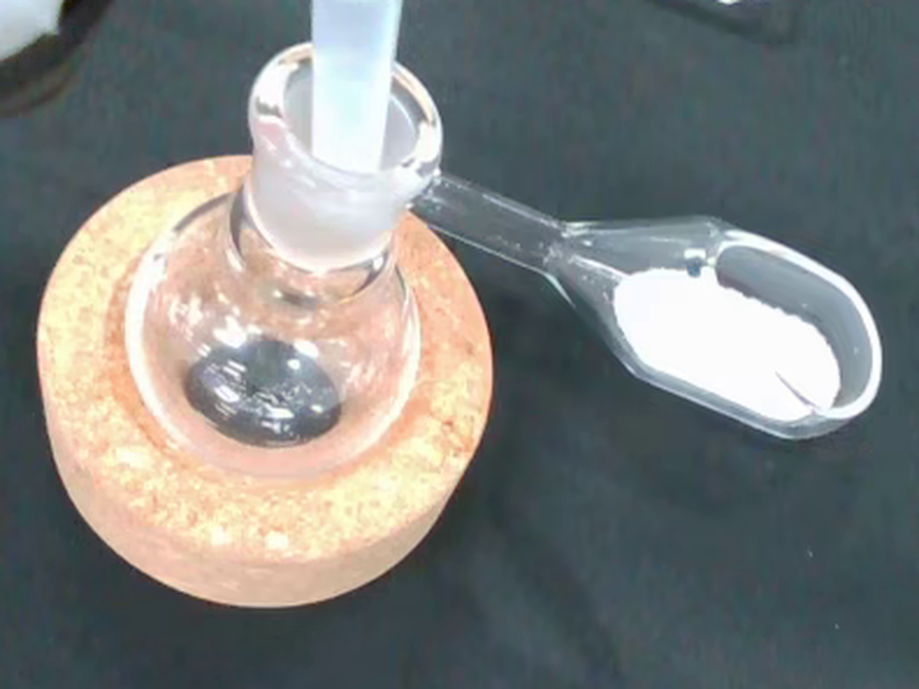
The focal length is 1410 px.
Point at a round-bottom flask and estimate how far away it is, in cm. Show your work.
Location: (270, 318)
Edge pixels: (162, 236), (406, 285)
Apparent size = sqrt((406 - 162)^2 + (285 - 236)^2) = 249 px
Physical size ≈ 4.0 cm
Distance = focal length * physical size / apparent size = 1410 * 4.0 / 249 = 22.7 cm
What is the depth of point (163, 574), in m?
0.251
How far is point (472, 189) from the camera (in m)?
0.283
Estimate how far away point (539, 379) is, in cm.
28.9
